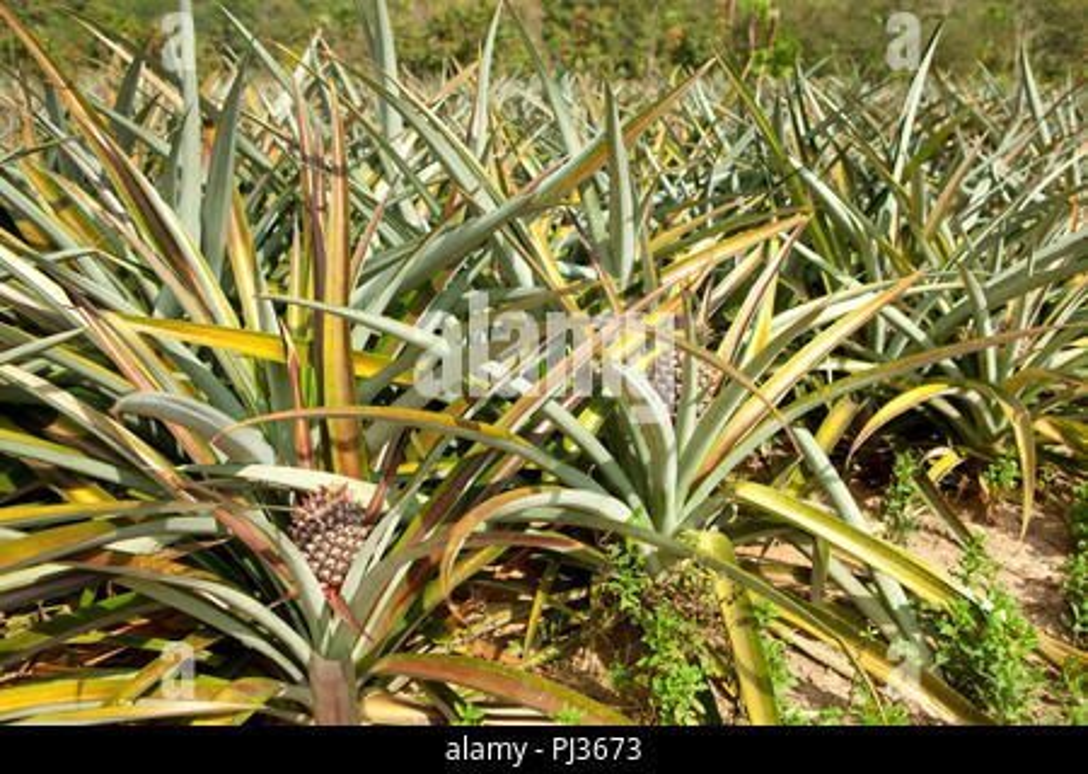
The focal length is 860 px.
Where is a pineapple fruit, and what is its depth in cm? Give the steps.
Position in the image: (330, 533)
Edges: (327, 487), (330, 588)
Apparent span = √((330 - 327)² + (588 - 487)²) = 101 px
Actual span ≈ 11.2 cm
Distance from the camera = focal length · actual span / apparent span = 860 · 11.2 / 101 = 95.4 cm
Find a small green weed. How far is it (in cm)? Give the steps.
Position in the image: (663, 644)
Edges: (617, 545), (692, 724)
Apparent span = √((692 - 617)² + (724 - 545)²) = 194 px
Actual span ≈ 22.9 cm
Distance from the camera = focal length · actual span / apparent span = 860 · 22.9 / 194 = 101.5 cm
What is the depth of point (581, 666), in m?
1.126
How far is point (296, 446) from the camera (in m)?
1.008
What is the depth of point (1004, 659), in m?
0.993
